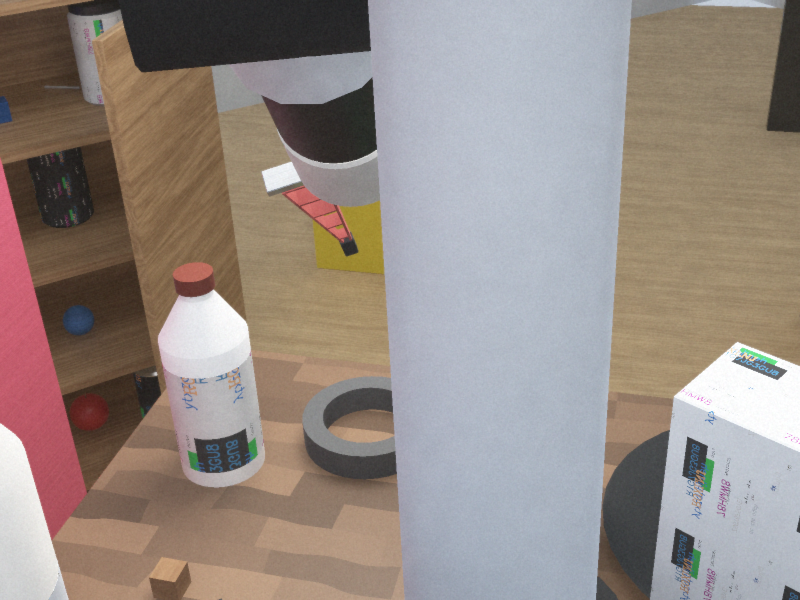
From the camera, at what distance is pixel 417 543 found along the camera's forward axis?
404mm

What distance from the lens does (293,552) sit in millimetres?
780

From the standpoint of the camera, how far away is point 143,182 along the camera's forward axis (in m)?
1.309

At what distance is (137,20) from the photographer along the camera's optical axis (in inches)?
14.23

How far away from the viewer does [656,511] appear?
790 mm

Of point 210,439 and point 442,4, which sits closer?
point 442,4

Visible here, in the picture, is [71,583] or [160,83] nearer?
[71,583]

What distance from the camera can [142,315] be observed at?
1.791m

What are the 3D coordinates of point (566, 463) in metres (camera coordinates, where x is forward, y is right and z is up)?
(0.372, 0.059, -0.058)

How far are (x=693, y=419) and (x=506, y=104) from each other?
0.743ft

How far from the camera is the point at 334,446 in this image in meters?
0.847

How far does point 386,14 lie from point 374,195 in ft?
0.803

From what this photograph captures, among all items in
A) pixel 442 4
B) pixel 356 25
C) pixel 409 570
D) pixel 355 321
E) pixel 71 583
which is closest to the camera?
pixel 442 4

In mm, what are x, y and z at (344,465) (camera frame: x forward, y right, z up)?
(844, -45, -134)

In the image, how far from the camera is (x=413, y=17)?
299 mm

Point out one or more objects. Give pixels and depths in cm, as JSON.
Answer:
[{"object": "bottle", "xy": [210, 383], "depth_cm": 79.4}, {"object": "block", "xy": [170, 579], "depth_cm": 73.4}]

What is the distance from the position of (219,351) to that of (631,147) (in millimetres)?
2743

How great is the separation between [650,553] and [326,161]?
406mm
